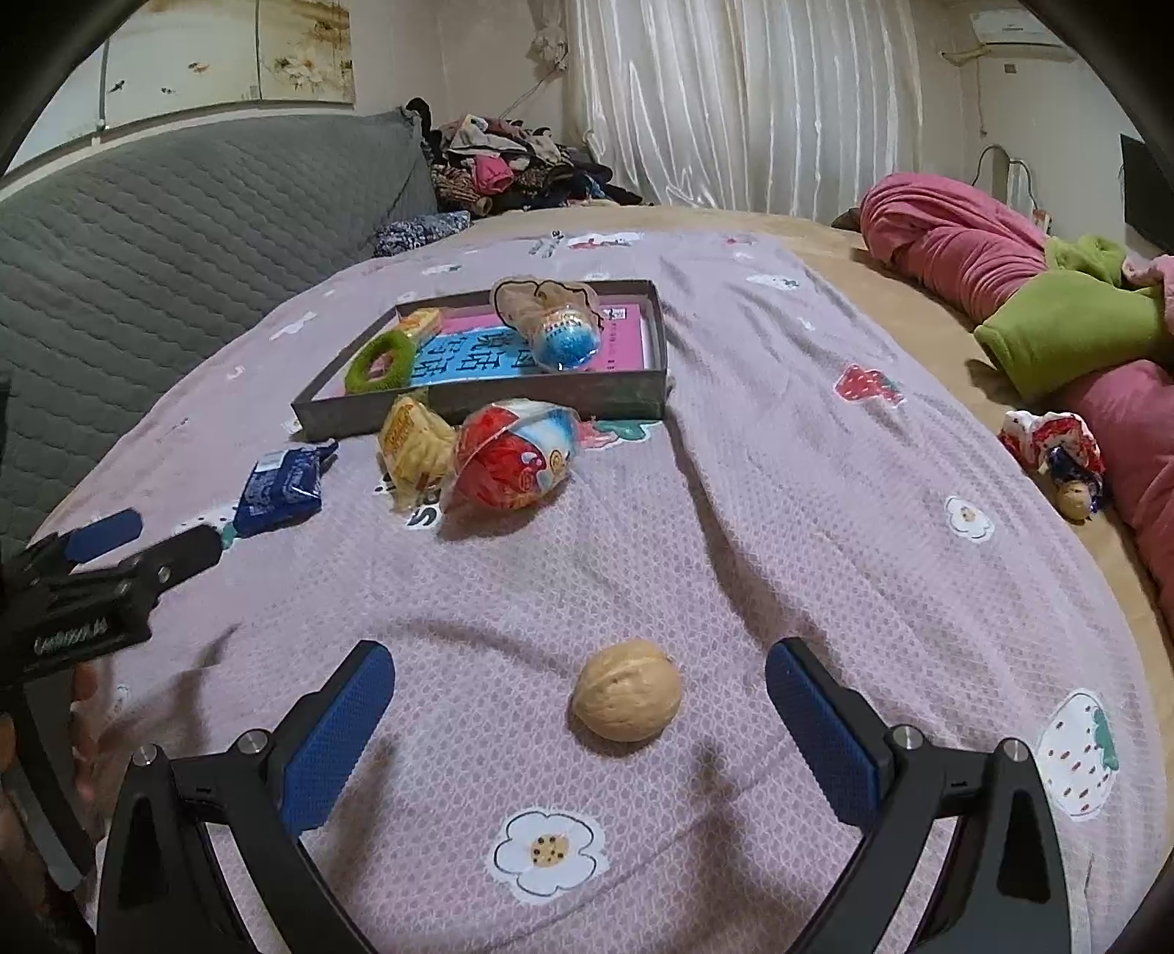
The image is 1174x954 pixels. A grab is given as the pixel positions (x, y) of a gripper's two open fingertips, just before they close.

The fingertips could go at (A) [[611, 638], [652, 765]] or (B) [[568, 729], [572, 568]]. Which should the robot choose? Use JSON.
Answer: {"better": "A", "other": "slips"}

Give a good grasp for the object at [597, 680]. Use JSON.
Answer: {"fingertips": [[544, 694], [710, 702]]}

